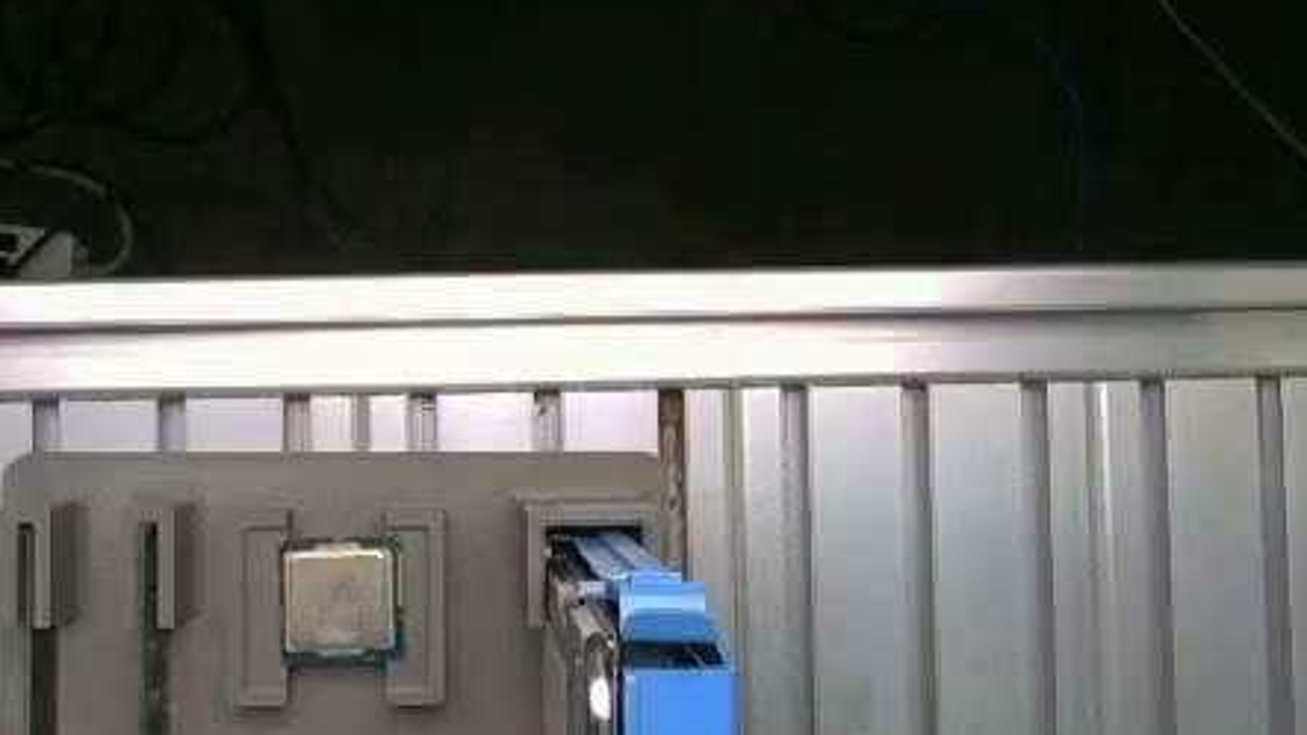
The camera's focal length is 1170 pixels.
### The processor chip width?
About 3.4 centimetres

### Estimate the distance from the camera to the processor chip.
About 34.9 centimetres

